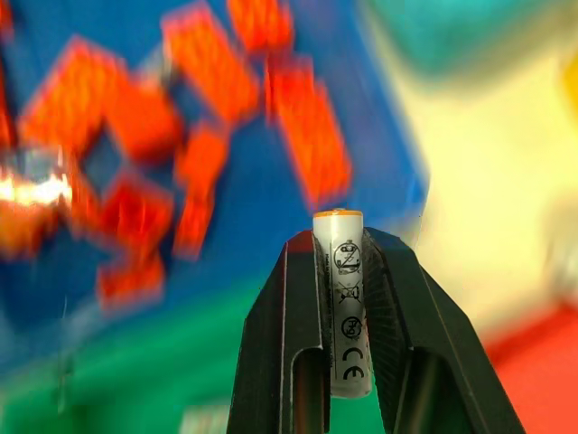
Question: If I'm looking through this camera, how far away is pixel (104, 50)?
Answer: 8.2 inches.

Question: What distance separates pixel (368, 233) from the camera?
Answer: 3.6 inches.

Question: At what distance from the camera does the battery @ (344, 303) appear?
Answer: 3.5 inches.

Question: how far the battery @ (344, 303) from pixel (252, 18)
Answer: 7.9 inches.

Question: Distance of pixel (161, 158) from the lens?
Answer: 7.9 inches.

